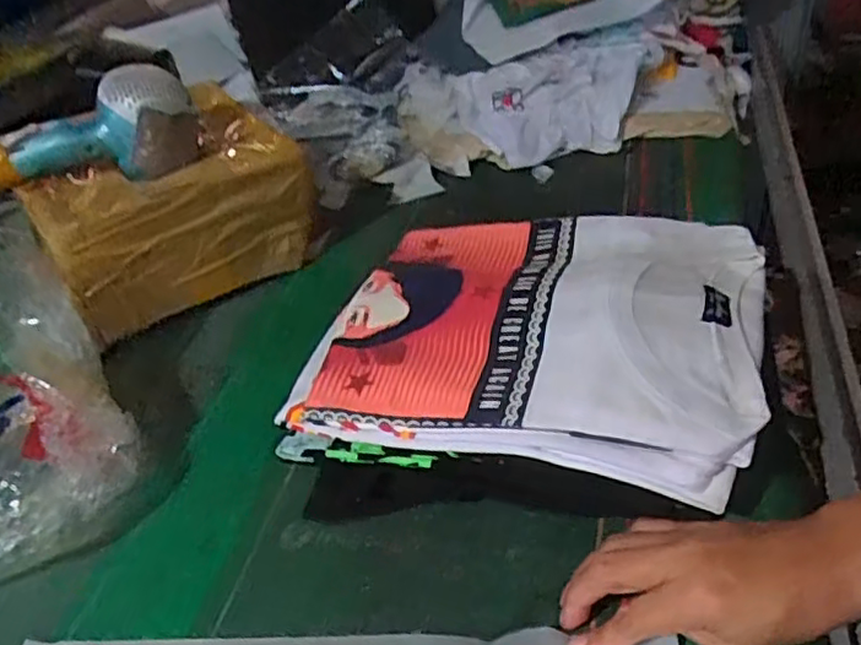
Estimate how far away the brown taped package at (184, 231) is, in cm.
65.8
